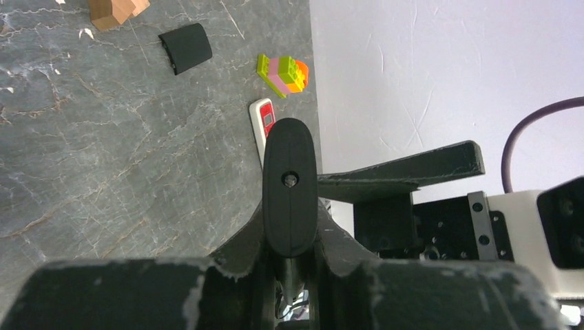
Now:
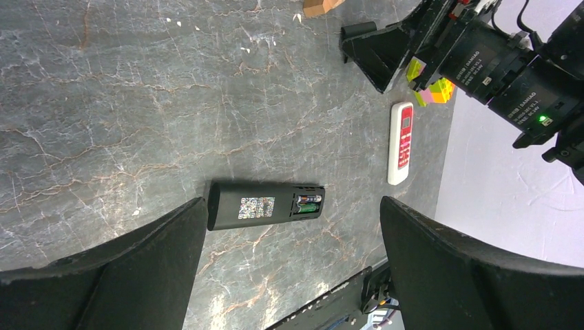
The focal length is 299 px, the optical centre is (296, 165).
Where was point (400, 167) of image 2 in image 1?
hidden
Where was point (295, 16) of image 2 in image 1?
[82, 32]
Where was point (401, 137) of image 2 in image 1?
[267, 135]
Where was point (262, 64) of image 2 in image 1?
[44, 103]
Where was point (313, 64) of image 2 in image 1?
[130, 85]
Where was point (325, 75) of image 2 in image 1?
[152, 94]
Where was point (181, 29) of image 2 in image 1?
out of view
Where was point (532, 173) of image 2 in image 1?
[390, 135]
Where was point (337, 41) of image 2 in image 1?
[157, 52]
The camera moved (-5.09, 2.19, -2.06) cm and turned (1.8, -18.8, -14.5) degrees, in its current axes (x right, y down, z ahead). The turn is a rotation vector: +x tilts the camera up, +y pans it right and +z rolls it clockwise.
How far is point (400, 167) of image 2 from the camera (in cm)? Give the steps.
Same point in image 1: hidden, so can't triangulate
Estimated depth ~ 49.1 cm
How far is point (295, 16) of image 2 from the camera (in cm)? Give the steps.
Same point in image 1: (82, 32)
Lens distortion: small
Corrected for the turn = (82, 32) rotated by (-1.8, 18.8, 14.5) degrees = (238, 30)
Parallax in x = 238 - 295 = -57 px
Pixels from centre = 238 - 296 = -58 px
Depth = (focal length * move right - pixels from centre * move ahead) / parallax = (299 * (-5.09) - (-58) * (-2.06)) / (-57) = (-1521.91 - 119.48) / (-57) = -1641.39 / (-57) = 28.8 cm
